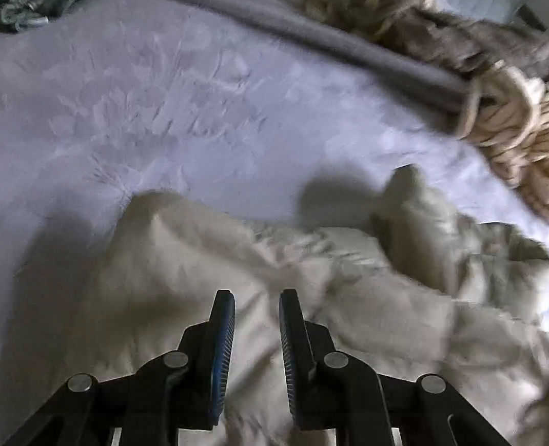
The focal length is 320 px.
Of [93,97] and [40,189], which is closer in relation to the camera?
[40,189]

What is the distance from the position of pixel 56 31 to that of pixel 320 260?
1.216 feet

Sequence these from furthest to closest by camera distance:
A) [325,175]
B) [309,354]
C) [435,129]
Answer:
[435,129] > [325,175] > [309,354]

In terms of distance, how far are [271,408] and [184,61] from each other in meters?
0.312

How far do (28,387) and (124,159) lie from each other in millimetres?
176

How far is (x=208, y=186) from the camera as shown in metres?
0.233

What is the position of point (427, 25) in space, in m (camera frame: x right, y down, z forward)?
(0.201, -0.249, 0.312)

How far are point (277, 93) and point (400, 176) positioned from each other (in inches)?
6.16

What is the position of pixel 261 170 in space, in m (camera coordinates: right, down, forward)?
(-0.010, -0.044, 0.259)

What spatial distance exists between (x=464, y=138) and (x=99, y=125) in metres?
0.508

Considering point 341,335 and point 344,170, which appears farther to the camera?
point 344,170

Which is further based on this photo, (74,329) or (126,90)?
(126,90)

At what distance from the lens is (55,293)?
159mm

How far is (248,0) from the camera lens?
357 millimetres

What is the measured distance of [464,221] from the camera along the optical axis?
0.879ft

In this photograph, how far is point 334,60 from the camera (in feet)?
1.290

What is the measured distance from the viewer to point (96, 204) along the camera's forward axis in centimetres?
19.2

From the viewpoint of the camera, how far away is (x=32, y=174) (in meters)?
0.177

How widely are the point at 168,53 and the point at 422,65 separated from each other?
1.072 feet

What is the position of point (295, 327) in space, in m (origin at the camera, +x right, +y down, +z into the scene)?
(0.006, 0.031, 0.090)

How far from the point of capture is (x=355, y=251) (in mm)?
211

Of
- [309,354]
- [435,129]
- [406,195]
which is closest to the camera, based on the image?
[309,354]

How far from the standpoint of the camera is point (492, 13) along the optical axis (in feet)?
2.950
